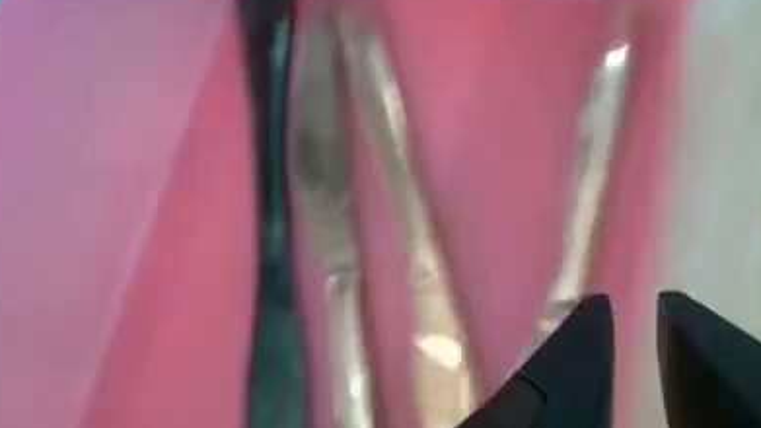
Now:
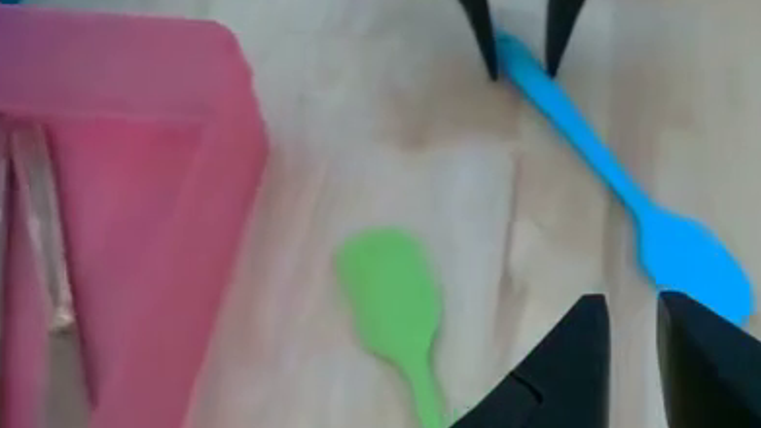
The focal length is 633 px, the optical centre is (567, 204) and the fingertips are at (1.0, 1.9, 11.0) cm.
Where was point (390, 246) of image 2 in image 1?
out of view
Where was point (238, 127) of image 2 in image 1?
[667, 3]
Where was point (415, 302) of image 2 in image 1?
out of view
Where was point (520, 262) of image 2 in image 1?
out of view
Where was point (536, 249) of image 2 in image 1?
out of view
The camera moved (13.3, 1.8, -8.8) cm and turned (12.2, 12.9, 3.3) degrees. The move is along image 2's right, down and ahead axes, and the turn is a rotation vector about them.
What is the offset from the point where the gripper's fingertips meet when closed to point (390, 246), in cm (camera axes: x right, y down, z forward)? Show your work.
Same point in image 1: out of view, so can't triangulate
Depth ≈ 30.1 cm
Right of the camera = (x − centre x) × depth / focal length = (390 − 567) × 30.1 / 633 = -8.4 cm
Down from the camera = (y − centre y) × depth / focal length = (246 − 204) × 30.1 / 633 = 2.0 cm
From the fingertips = (right, down, depth) − fingertips = (-8.4, 2.0, 30.1) − (1.0, 1.9, 11.0) = (-9.4, 0.1, 19.1) cm
Between the fingers? no
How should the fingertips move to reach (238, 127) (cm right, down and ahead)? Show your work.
Same point in image 1: (667, 3)
Lens distortion: small
Corrected for the turn = (667, 3) rotated by (-12.2, -12.9, -3.3) degrees = (515, 144)
Shift in x = 515 − 238 = 277 px
Pixels from centre = 515 − 567 = -52 px
Depth = (focal length × move right − pixels from centre × move ahead) / shift = (633 × 13.3 − (-52) × (-8.8)) / 277 = (8418.9 − 457.6) / 277 = 7961.3 / 277 = 28.7 cm
Right of the camera ≈ -15.1 cm
Down from the camera ≈ -3.5 cm
From the fingertips = (right, down, depth) − fingertips = (-15.1, -3.5, 28.7) − (1.0, 1.9, 11.0) = (-16.1, -5.4, 17.7) cm
Between the fingers? no
